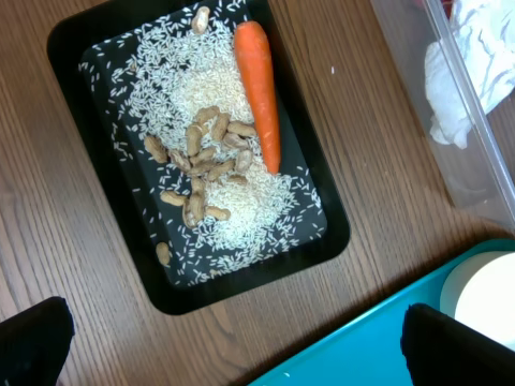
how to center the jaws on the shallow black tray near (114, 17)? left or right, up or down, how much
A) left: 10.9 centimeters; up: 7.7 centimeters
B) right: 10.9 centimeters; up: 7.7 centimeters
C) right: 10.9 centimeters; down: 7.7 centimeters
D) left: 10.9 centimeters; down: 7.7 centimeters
A) left: 10.9 centimeters; up: 7.7 centimeters
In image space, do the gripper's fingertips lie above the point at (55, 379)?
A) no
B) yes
B) yes
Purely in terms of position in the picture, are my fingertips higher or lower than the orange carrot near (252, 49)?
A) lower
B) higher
A) lower
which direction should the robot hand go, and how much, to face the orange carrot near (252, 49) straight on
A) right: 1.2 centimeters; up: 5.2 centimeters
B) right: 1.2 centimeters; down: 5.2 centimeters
A) right: 1.2 centimeters; up: 5.2 centimeters
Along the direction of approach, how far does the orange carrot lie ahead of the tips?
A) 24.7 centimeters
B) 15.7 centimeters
A) 24.7 centimeters
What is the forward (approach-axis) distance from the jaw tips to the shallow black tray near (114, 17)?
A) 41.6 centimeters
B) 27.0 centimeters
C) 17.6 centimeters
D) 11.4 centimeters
B) 27.0 centimeters
